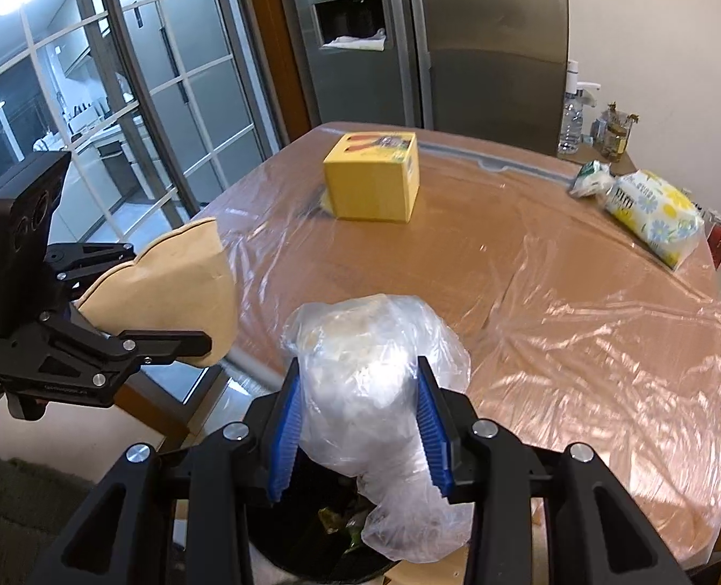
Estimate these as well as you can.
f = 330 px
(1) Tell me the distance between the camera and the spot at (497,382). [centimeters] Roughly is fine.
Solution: 22 centimeters
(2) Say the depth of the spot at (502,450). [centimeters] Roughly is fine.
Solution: 7 centimeters
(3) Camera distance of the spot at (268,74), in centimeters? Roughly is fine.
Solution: 105 centimeters
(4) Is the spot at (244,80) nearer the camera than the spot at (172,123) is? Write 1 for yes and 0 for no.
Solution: 0
